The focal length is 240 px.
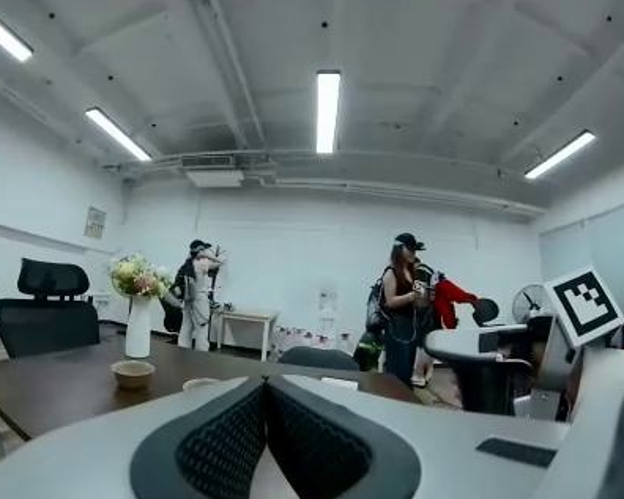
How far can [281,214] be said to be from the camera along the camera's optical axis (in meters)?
3.919

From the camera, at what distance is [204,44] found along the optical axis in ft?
5.691

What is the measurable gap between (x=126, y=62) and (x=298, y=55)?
1939 millimetres

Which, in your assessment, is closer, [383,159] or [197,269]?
[197,269]

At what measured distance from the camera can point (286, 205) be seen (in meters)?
3.962

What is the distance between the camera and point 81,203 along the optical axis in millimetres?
2721

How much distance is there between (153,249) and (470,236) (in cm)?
556.4

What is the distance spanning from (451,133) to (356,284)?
2.857 meters

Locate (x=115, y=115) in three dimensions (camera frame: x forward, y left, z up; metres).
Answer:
(2.245, 2.474, 1.849)

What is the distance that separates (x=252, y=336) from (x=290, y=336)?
2.201 ft

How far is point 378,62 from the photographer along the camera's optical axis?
7.869ft

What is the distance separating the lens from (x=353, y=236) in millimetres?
3846

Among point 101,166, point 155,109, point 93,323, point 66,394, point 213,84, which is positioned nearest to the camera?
point 66,394

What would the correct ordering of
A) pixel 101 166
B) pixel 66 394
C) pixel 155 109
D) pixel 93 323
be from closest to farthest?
pixel 66 394, pixel 93 323, pixel 155 109, pixel 101 166

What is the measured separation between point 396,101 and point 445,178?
5.228 feet

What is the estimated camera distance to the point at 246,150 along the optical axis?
117.01 inches

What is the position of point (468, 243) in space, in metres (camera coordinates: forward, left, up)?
(3.882, -2.685, 0.125)

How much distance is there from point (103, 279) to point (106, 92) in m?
3.240

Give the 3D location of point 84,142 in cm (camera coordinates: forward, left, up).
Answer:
(237.4, 326.1, 169.1)

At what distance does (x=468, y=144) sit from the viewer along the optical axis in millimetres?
3709

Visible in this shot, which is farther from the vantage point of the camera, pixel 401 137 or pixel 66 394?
pixel 401 137

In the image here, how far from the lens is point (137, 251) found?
3.642 meters
